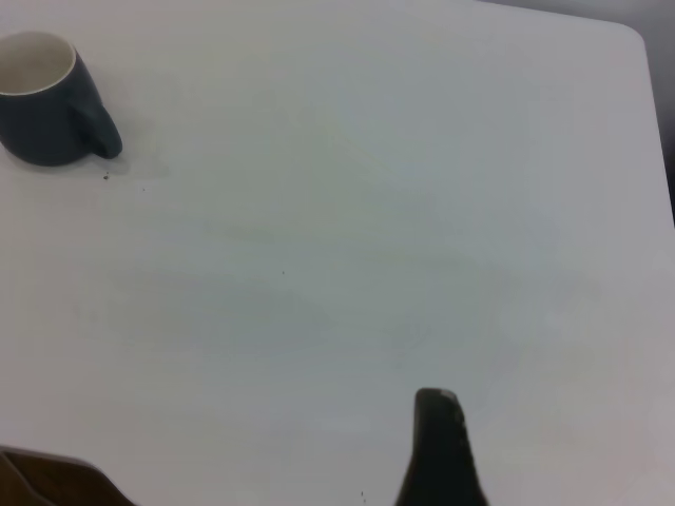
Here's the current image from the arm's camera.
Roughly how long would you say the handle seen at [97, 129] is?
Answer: End to end, the handle seen at [97, 129] spans about 2.2 inches.
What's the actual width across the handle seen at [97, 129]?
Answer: The breadth of the handle seen at [97, 129] is about 1.1 inches.
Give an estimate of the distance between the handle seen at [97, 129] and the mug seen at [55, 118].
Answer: The handle seen at [97, 129] and the mug seen at [55, 118] sit about 1.3 inches from each other.
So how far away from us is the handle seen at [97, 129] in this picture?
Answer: The handle seen at [97, 129] is at a depth of 21.6 inches.
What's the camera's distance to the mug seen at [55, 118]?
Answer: As far as I can tell, the mug seen at [55, 118] is 20.9 inches from the camera.
